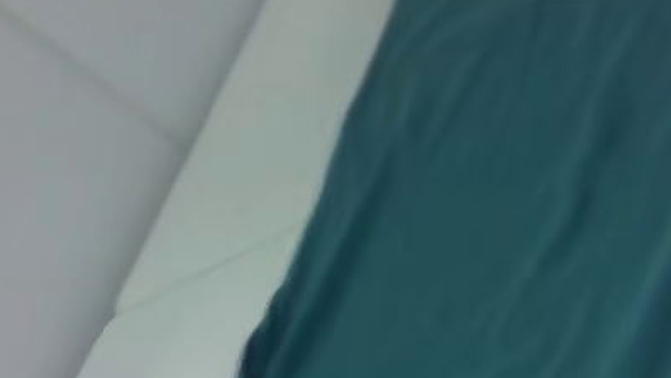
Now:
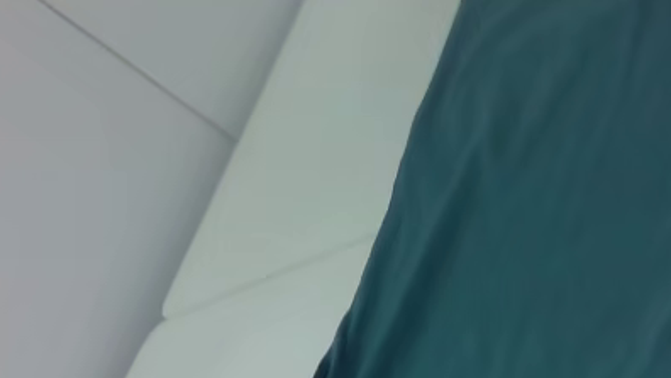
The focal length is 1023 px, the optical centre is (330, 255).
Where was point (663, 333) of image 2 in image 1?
[528, 277]
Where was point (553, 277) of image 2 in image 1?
[447, 240]
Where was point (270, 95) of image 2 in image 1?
[225, 105]
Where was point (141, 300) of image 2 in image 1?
[101, 298]
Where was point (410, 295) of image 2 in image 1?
[331, 268]
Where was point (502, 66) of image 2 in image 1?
[420, 65]
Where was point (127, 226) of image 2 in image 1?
[88, 227]
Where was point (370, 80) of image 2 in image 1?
[311, 85]
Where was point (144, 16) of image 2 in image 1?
[106, 30]
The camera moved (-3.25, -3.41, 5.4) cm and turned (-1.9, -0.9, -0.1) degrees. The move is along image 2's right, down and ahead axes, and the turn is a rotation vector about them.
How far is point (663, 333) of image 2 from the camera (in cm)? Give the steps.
Same point in image 1: (528, 277)
Lens distortion: small
With the camera's turn undone = (528, 277) rotated by (1.9, 0.9, 0.1) degrees = (545, 243)
Shift in x = 545 − 663 = -118 px
Pixels from centre = 545 − 330 = 215 px
Depth = (focal length × move right − pixels from centre × move ahead) ÷ shift = (1023 × (-3.25) − 215 × 5.4) ÷ (-118) = (-3324.75 − 1161) ÷ (-118) = -4485.75 ÷ (-118) = 38.0 cm
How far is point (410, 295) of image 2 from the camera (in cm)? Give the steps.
Same point in image 1: (331, 268)
Lens distortion: small
With the camera's turn undone = (331, 268) rotated by (1.9, 0.9, 0.1) degrees = (347, 234)
Shift in x = 347 − 410 = -63 px
Pixels from centre = 347 − 330 = 17 px
Depth = (focal length × move right − pixels from centre × move ahead) ÷ shift = (1023 × (-3.25) − 17 × 5.4) ÷ (-63) = (-3324.75 − 91.8) ÷ (-63) = -3416.55 ÷ (-63) = 54.2 cm
